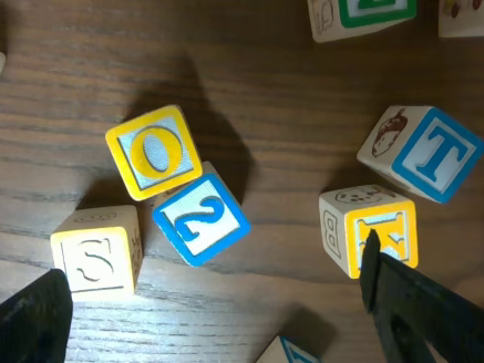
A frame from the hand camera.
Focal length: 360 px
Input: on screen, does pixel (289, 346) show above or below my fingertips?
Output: Below.
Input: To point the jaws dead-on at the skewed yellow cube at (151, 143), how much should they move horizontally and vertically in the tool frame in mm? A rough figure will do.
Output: 22 millimeters to the left, 21 millimeters up.
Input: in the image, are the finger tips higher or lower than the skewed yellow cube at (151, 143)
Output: Lower.
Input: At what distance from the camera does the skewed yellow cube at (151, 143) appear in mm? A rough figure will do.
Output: ~135 millimeters.
